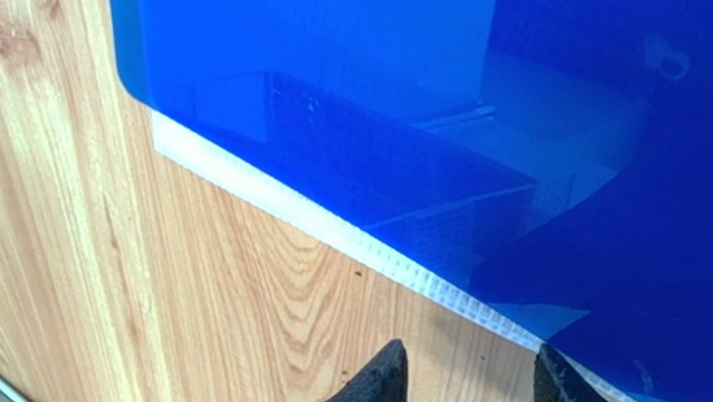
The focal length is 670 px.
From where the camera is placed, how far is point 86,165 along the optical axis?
0.772 ft

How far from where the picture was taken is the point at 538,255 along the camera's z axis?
0.131 metres

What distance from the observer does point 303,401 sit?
211 mm

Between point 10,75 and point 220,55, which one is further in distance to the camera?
point 10,75

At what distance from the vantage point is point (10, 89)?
245mm

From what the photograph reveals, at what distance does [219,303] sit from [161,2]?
3.55 inches

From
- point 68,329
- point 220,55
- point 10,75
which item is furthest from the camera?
point 68,329

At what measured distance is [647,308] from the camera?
0.119m

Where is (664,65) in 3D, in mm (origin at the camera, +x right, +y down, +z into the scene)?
(49, -22, 102)

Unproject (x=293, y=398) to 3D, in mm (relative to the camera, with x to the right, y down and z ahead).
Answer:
(-19, 63, 214)

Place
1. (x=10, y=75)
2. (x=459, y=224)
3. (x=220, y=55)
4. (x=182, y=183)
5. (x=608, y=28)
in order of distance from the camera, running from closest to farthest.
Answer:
1. (x=608, y=28)
2. (x=459, y=224)
3. (x=220, y=55)
4. (x=182, y=183)
5. (x=10, y=75)

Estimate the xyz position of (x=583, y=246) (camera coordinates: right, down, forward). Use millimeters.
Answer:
(44, 8, 123)

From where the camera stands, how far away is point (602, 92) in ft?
0.363

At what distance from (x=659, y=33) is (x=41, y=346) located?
31.0 cm

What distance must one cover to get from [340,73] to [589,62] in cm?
5.6

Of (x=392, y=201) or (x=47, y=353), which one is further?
(x=47, y=353)

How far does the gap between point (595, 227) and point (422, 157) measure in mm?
40

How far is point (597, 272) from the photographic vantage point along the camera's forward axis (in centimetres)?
12.3

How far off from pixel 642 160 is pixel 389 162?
0.056 meters

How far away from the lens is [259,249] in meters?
0.194

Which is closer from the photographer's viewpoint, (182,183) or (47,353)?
(182,183)

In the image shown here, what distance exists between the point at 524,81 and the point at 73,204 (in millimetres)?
184

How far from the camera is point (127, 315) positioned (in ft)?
0.855
